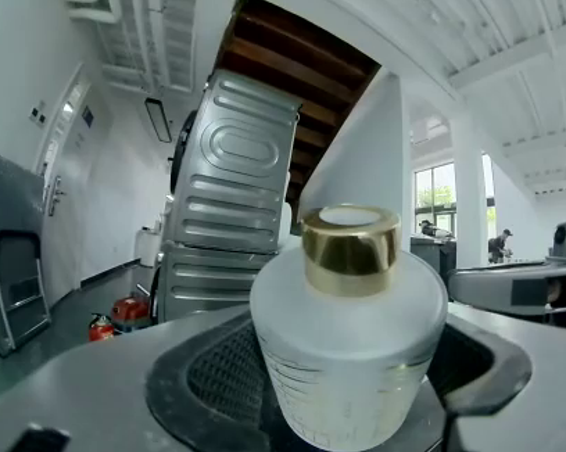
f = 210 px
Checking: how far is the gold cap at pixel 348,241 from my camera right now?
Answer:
0.2 ft.
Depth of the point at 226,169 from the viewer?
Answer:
3.0 ft.
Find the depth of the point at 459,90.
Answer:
4.0 ft.
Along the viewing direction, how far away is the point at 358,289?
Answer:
0.2 ft.
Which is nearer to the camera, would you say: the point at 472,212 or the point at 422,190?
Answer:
The point at 472,212.
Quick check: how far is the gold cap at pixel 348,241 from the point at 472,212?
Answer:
6.8 ft.
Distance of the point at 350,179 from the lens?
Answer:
5.9 ft.
